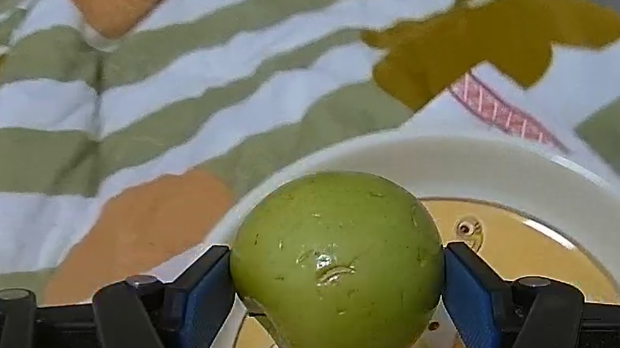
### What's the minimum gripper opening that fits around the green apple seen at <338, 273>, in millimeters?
48 millimeters.

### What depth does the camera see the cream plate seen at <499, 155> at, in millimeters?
245 millimeters.

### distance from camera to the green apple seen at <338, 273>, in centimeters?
12.5 centimeters.

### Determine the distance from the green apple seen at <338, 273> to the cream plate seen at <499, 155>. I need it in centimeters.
14.0 centimeters.

